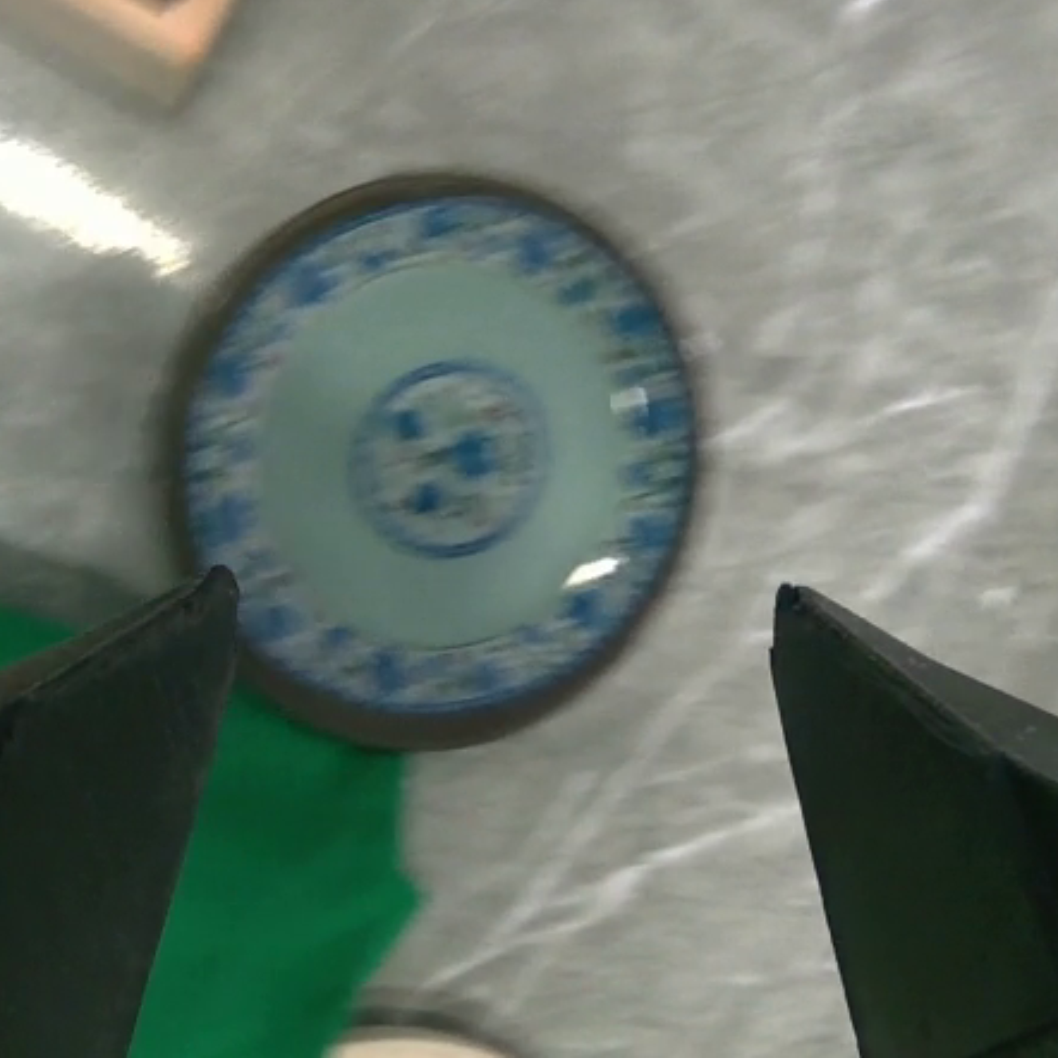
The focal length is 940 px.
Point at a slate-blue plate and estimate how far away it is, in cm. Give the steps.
Location: (434, 417)
Opposite edges: (302, 214), (568, 696)
Span in the image = sqrt((568 - 302)^2 + (696 - 214)^2) = 551 px
Actual span ≈ 15.2 cm
Distance = focal length * actual span / span in the image = 940 * 15.2 / 551 = 25.9 cm
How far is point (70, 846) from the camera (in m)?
0.098
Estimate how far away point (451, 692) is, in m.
0.262
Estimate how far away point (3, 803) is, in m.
0.085
